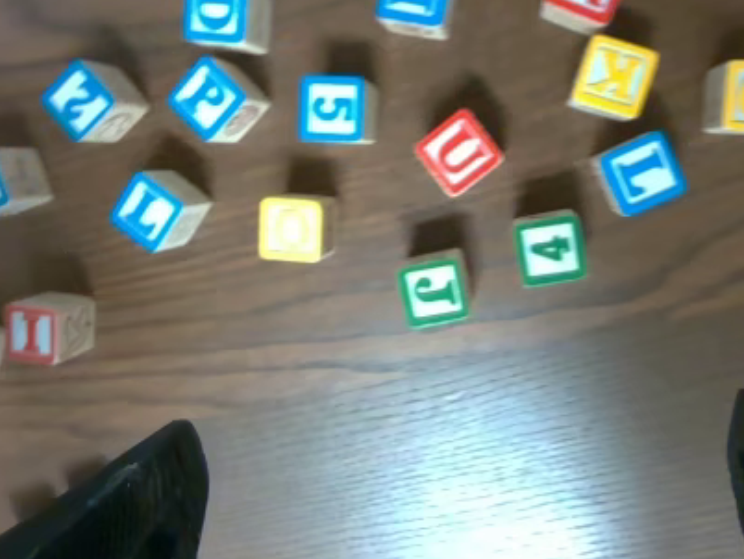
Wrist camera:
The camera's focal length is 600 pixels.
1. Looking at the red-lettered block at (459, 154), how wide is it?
3.2 centimetres.
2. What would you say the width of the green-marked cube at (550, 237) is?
3.1 centimetres.
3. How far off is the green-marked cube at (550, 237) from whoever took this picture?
27.8 centimetres.
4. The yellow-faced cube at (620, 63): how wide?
3.1 centimetres.
